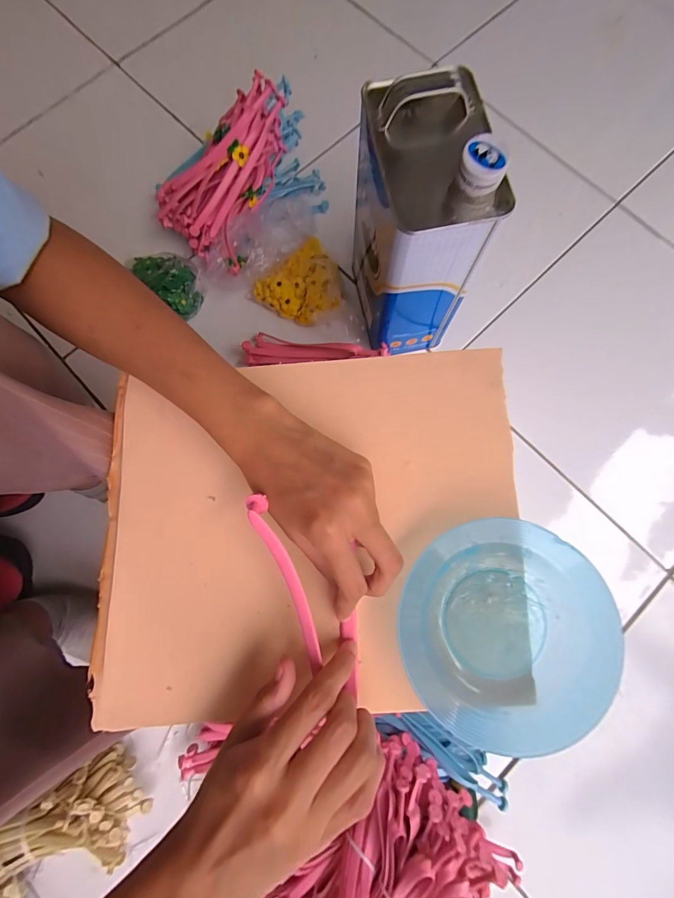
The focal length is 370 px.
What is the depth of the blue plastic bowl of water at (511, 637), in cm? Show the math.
Edge pixels: (510, 518), (511, 758)
Real size ≈ 15.1 cm
Size in the image = sqrt((511 - 510)^2 + (758 - 518)^2) = 240 px
Depth = focal length * real size / size in the image = 370 * 15.1 / 240 = 23.3 cm
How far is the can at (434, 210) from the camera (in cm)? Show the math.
Edge pixels: (434, 68), (434, 347)
Real size ≈ 32.3 cm
Size in the image = 347 - 68 = 279 px
Depth = focal length * real size / size in the image = 370 * 32.3 / 279 = 42.8 cm
